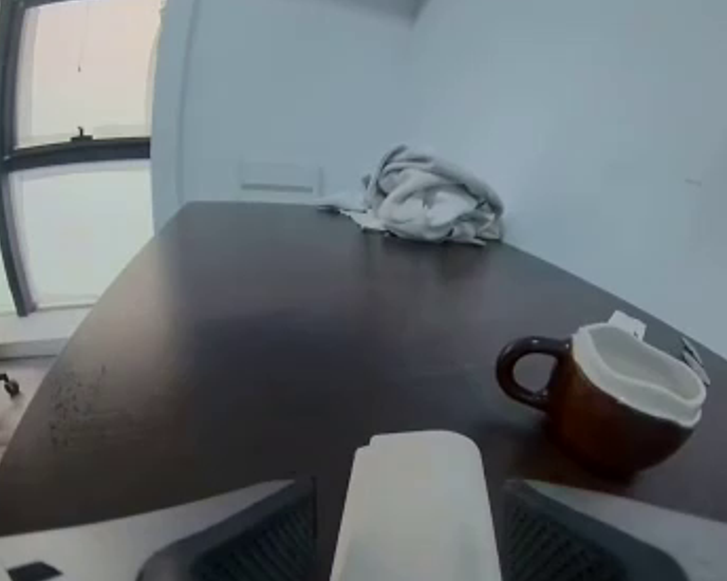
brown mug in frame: Yes
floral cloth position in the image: No floral cloth in view
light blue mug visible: No
